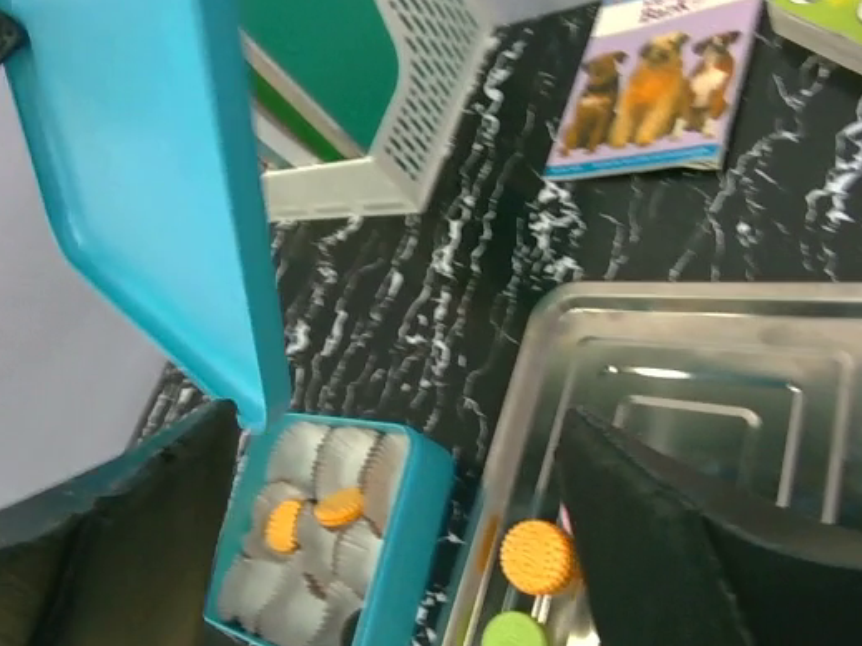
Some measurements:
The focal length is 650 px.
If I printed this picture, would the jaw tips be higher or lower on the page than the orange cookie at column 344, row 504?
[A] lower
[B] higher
[B] higher
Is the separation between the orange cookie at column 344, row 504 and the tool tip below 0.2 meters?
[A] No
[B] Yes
[A] No
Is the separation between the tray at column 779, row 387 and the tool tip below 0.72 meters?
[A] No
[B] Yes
[B] Yes
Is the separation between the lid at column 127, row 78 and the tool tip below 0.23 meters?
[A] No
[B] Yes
[B] Yes
